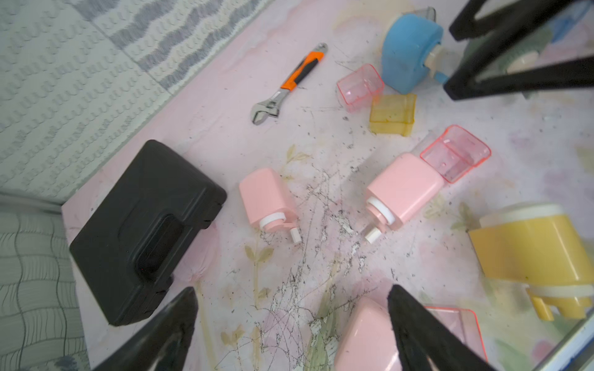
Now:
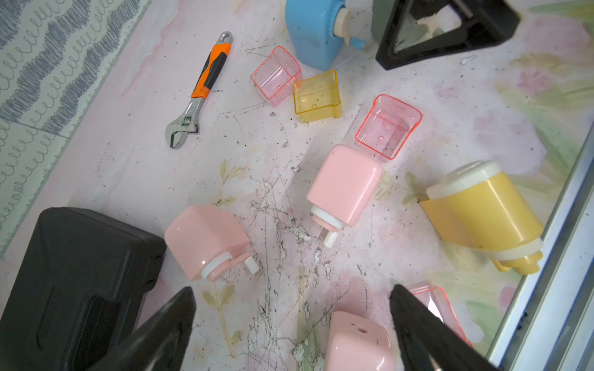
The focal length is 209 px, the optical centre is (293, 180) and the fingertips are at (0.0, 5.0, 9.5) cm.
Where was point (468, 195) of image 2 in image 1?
[527, 225]
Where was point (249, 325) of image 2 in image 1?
[278, 287]
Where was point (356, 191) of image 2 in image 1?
[415, 194]
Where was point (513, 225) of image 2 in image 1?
[569, 262]
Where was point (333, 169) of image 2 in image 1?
[399, 170]
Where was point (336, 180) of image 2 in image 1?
[399, 180]
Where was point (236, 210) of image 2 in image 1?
[292, 187]
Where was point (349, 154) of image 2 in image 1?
[417, 161]
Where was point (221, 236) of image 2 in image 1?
[283, 198]
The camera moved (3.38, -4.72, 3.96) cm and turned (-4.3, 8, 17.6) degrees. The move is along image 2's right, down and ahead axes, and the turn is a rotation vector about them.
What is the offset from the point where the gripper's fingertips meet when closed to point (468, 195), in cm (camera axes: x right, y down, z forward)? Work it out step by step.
Match in image 1: (527, 225)
Lens distortion: small
Without the rotation = (527, 225) rotated by (4.3, -8, -17.6) degrees = (470, 145)
Shift in y = 145 - 195 = -50 px
Pixels from centre = 145 - 180 = -35 px
Depth = (focal length · move down - pixels from centre · move ahead) / shift = (209 · (-4.72) - (-35) · 3.96) / (-50) = (-986.48 - (-138.6)) / (-50) = -847.88 / (-50) = 17.0 cm
Right of the camera ≈ 14.4 cm
Down from the camera ≈ 1.2 cm
From the fingertips = (right, down, depth) - fingertips = (14.4, 1.2, 17.0) - (0.0, 5.0, 9.5) = (14.4, -3.8, 7.5) cm
If I closed now, would that point be between the fingertips? no
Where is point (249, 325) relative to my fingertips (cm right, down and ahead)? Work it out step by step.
Match in image 1: (278, 287)
Lens distortion: small
Without the rotation = (278, 287) rotated by (4.3, -8, -17.6) degrees = (280, 273)
Shift in y = 273 - 325 = -52 px
Pixels from centre = 273 - 180 = 93 px
Depth = (focal length · move down - pixels from centre · move ahead) / shift = (209 · (-4.72) - 93 · 3.96) / (-52) = (-986.48 - 368.28) / (-52) = -1354.76 / (-52) = 26.1 cm
Right of the camera ≈ -5.4 cm
Down from the camera ≈ 17.1 cm
From the fingertips = (right, down, depth) - fingertips = (-5.4, 17.1, 26.1) - (0.0, 5.0, 9.5) = (-5.4, 12.1, 16.6) cm
If I closed now, would that point be between the fingertips? no
